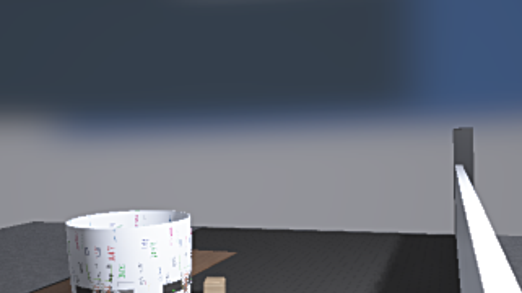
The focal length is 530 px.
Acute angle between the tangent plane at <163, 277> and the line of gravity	3 degrees
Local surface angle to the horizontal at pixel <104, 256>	88 degrees
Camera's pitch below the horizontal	0 degrees
